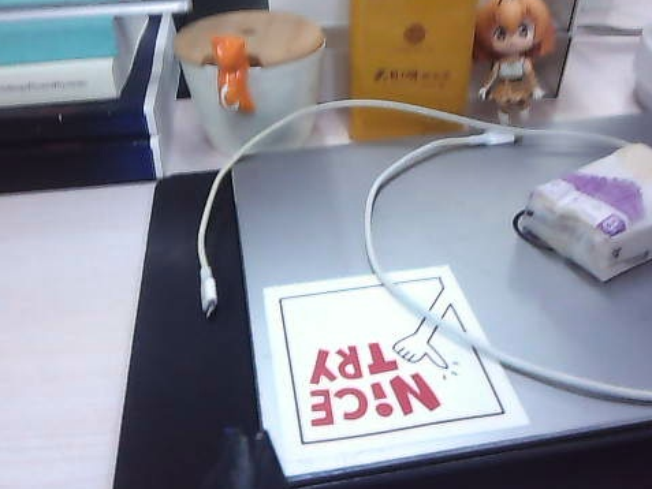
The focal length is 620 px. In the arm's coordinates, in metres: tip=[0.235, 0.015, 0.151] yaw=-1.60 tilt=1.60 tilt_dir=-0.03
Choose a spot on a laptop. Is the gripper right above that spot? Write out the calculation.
Laptop: pixel (578, 324)
Spot straight below the gripper: below the picture
Offset right in the picture ≈ 0.116 m
Offset up in the picture ≈ 0.143 m
Picture right, in the arm's axes = (cos(yaw), sin(yaw)) = (cos(-1.60), sin(-1.60)) = (-0.029, -1.000)
Picture up, in the arm's axes = (-sin(yaw), cos(yaw)) = (1.000, -0.029)
Move = offset right × picture right + offset up × picture up = 0.116 × (-0.029, -1.000) + 0.143 × (1.000, -0.029) = (0.140, -0.120) m
New position = tip + move = (0.235, 0.015) + (0.140, -0.120) = (0.375, -0.105) m
Length of the move = √(0.140² + (-0.120)²) = 0.184 m
Lined up (within 0.02 m)? 0.184 ≥ 0.02, so no
